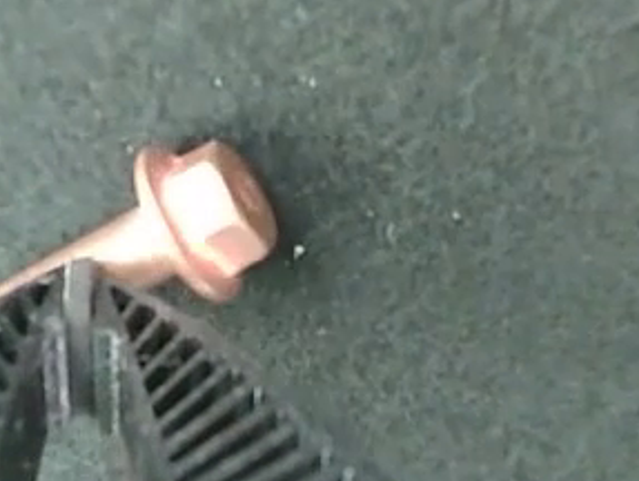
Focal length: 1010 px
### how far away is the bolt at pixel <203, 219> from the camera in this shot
5.0 inches

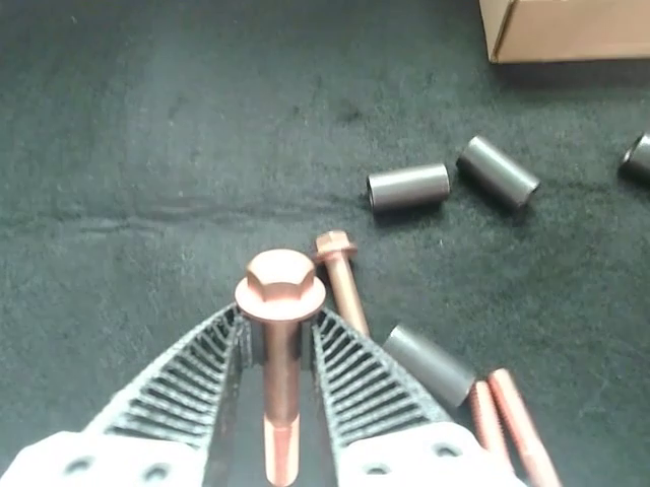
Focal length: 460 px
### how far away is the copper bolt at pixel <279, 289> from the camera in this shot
4.6 inches

